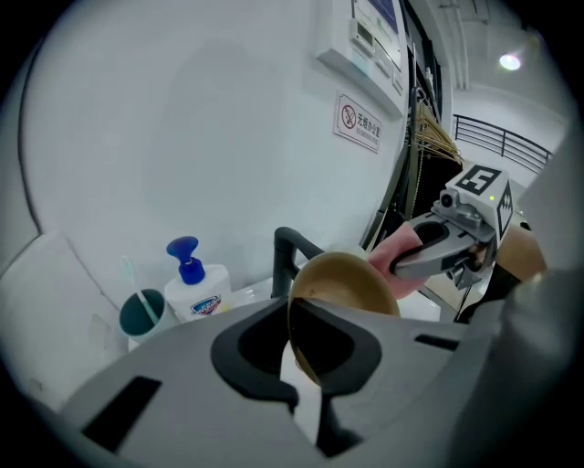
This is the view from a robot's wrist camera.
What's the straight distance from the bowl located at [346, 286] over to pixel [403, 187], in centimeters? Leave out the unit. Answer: 58.9
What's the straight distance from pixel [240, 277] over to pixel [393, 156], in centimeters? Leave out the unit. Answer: 72.9
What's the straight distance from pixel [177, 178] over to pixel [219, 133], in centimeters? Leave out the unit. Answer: 9.9
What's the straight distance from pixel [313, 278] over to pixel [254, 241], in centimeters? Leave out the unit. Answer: 20.7
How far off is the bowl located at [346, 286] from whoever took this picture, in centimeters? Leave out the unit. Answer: 13.7
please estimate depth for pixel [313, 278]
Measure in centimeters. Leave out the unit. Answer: 12.8
